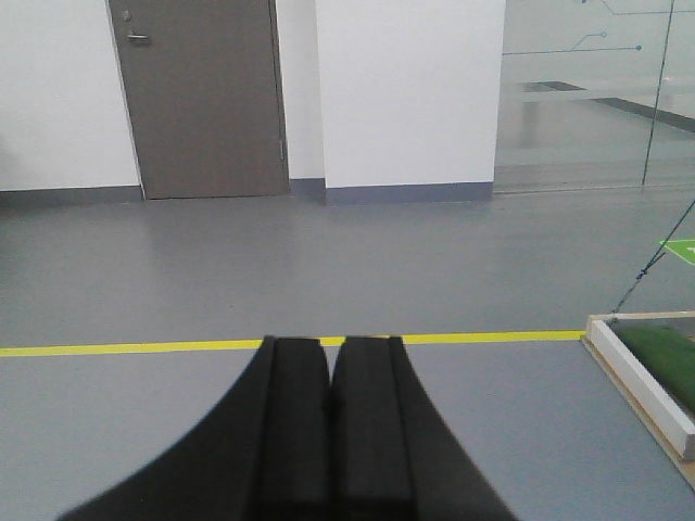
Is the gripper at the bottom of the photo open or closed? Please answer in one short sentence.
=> The gripper appears to be closed, or very nearly so.
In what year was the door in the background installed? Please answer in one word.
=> Unknown
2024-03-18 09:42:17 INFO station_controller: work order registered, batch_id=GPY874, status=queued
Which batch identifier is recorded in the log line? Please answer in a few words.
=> Batch identifier GPY874
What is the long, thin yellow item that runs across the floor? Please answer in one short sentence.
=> It is a yellow line marked on the floor.
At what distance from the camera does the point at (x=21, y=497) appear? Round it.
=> Around 1.2 m.
